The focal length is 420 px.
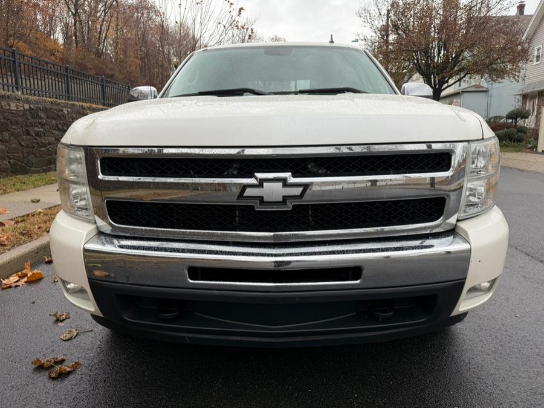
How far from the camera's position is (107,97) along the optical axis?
499 inches

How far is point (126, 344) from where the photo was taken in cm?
243

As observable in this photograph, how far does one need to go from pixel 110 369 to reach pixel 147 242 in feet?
2.95

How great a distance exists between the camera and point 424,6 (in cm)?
2036

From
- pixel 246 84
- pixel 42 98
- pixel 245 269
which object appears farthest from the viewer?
pixel 42 98

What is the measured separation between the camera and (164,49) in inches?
628

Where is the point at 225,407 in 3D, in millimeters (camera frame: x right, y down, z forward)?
(-212, 931, 1905)

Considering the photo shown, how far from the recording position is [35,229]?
14.4ft

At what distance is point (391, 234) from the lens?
5.72ft

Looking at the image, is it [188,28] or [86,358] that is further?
[188,28]

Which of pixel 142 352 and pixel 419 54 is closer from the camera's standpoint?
pixel 142 352

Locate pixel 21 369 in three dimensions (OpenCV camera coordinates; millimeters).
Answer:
(-1333, 881, 2211)

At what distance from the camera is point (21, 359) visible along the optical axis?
2.31 meters

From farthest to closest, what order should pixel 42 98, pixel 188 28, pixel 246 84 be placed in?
pixel 188 28 > pixel 42 98 > pixel 246 84

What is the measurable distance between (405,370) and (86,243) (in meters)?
1.69

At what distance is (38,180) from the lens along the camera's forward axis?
7809 mm

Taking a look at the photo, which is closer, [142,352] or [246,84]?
[142,352]

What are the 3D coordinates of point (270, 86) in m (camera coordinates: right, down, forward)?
(-0.01, -0.85, 2.99)

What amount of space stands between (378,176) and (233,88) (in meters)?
1.55

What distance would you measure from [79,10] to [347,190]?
2737 cm

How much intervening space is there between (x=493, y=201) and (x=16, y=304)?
317 cm

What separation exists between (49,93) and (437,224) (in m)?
10.0

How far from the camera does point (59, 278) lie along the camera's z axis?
1.92 metres
